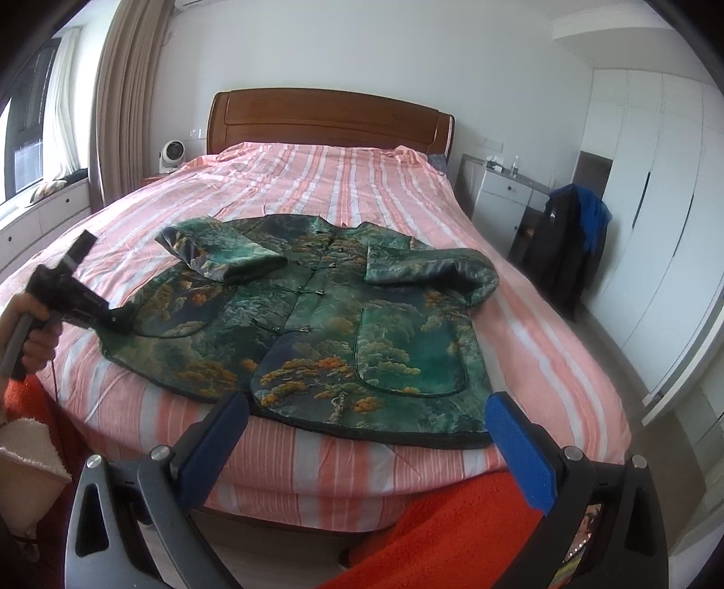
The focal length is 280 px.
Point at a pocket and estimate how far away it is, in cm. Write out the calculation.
Location: (406, 350)
Opposite edges: (355, 342), (460, 356)
Span in the image = √((460 - 355)² + (356 - 342)²) = 106 px
Actual span ≈ 12.6 cm
Depth = focal length · actual span / span in the image = 280 · 12.6 / 106 = 33.3 cm
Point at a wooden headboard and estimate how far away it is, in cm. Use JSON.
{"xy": [275, 115], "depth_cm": 156.0}
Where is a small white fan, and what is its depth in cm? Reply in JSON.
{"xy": [172, 154], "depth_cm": 156.1}
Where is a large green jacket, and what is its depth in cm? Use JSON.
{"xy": [343, 332], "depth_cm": 33.4}
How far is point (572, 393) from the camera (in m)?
0.309
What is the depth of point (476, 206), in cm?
170.7
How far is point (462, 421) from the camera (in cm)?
24.0
